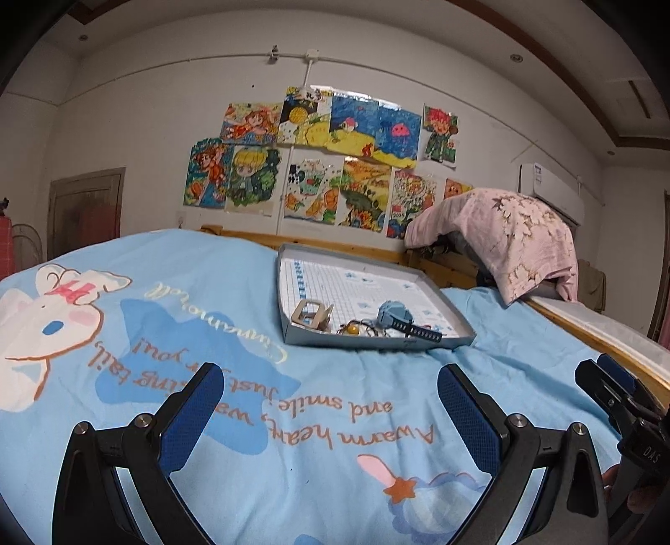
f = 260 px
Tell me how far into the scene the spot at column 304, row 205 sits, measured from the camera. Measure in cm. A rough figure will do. Looks like 125 centimeters.
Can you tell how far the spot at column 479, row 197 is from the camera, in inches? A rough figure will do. The camera is 29 inches from the spot at column 479, row 197.
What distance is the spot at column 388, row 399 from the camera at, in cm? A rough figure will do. Roughly 25 centimeters from the viewpoint.
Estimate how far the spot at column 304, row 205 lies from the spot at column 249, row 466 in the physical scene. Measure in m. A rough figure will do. Somewhere around 1.24 meters.
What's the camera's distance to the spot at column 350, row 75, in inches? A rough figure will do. Estimated at 41 inches.
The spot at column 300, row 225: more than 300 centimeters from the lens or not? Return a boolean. False
